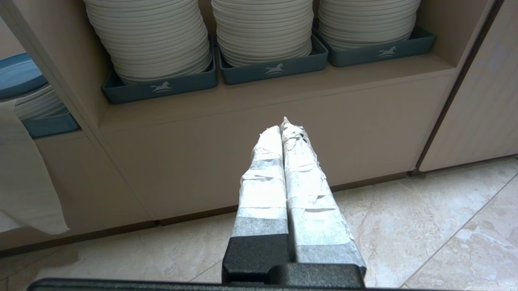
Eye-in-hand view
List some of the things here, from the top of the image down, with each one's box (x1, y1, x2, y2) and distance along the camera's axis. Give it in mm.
- blue rectangular tray: [313, 27, 436, 67]; 617 mm
- blue rectangular tray: [219, 35, 328, 84]; 609 mm
- blue rectangular tray: [102, 38, 217, 104]; 579 mm
- blue plate: [0, 53, 47, 100]; 559 mm
- white cloth: [0, 100, 68, 234]; 596 mm
- blue rectangular tray: [22, 112, 80, 139]; 520 mm

